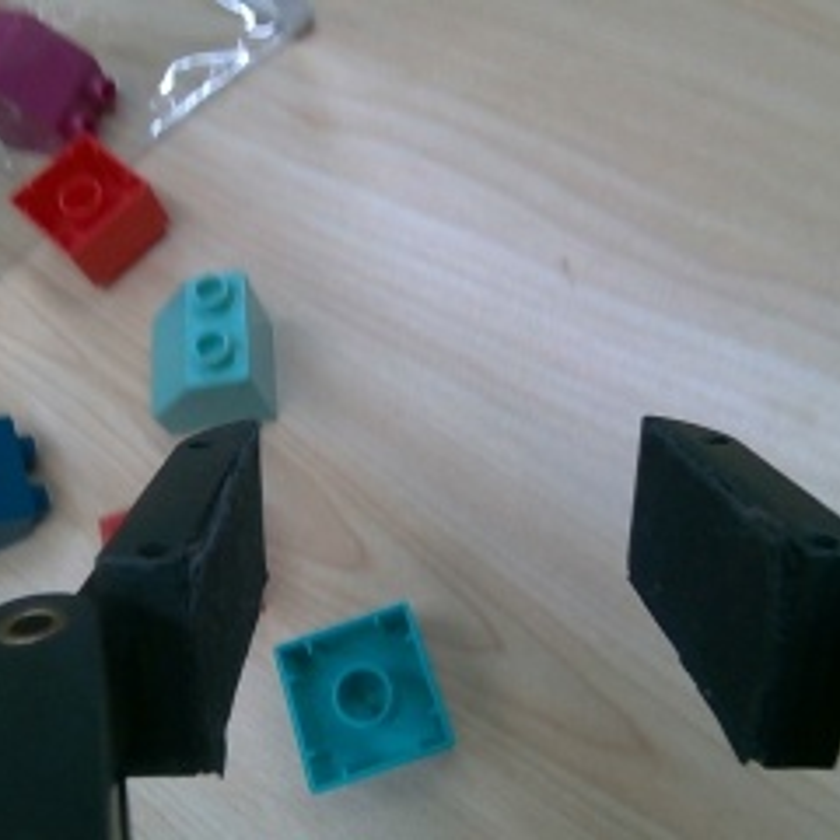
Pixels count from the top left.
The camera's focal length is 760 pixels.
width of the blue brick located at (372, 722) in scene (centimetres) = 3.2
depth reading for the blue brick located at (372, 722) (centimetres) = 16.4
